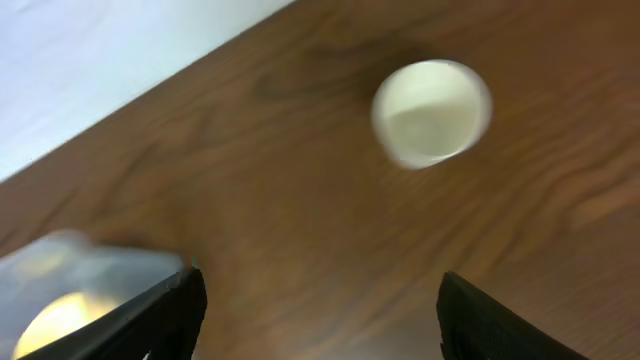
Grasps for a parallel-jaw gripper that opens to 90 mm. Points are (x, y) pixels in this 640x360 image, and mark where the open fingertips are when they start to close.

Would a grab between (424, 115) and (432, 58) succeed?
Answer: Yes

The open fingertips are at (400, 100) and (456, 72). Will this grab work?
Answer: No

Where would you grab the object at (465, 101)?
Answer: [[387, 78], [485, 122]]

